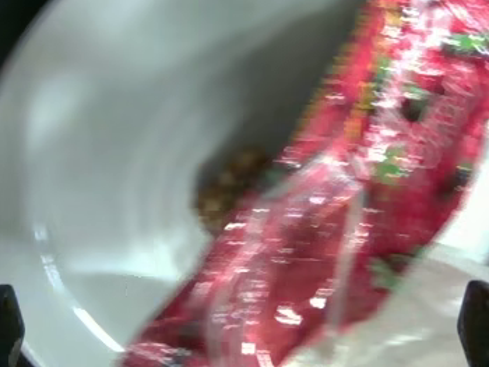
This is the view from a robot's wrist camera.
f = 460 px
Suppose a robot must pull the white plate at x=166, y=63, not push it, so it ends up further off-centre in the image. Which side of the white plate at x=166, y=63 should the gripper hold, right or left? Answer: left
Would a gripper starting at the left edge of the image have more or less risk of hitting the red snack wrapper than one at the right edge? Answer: less
